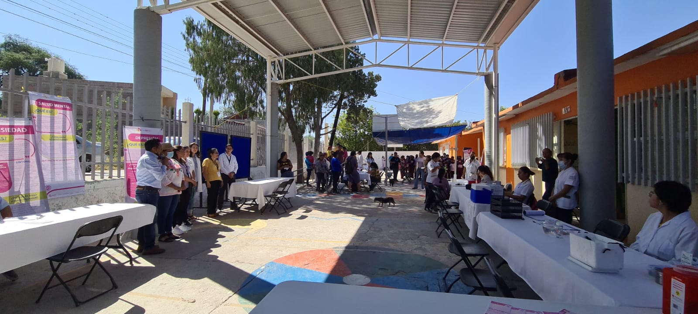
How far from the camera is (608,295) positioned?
1.76 meters

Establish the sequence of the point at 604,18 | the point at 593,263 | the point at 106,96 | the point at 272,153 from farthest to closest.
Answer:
the point at 272,153
the point at 106,96
the point at 604,18
the point at 593,263

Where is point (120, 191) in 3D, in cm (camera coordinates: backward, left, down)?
(-553, 383, 58)

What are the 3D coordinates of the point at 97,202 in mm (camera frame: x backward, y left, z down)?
(-5066, 3860, 693)

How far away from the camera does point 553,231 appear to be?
3.01m

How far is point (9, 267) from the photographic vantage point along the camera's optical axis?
2.66m

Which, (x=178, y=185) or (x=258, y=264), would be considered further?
(x=178, y=185)

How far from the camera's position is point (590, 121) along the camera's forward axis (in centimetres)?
424

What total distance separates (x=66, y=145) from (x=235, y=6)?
460 cm

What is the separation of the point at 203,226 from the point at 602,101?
259 inches

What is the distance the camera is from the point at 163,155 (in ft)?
15.3

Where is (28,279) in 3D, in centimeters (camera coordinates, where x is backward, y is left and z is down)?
(-358, 348, 133)

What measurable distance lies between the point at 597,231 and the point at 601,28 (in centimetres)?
258

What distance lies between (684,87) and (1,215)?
8.00m

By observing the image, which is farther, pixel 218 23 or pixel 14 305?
pixel 218 23

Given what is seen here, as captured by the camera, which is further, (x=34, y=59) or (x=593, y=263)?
(x=34, y=59)

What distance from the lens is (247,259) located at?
4.27 meters

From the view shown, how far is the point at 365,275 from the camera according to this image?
3715 mm

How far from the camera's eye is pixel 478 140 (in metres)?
17.0

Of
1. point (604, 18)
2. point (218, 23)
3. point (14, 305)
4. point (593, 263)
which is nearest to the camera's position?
point (593, 263)

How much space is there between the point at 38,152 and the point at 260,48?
264 inches

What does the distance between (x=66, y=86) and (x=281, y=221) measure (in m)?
4.01

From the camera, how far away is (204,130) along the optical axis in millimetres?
7863
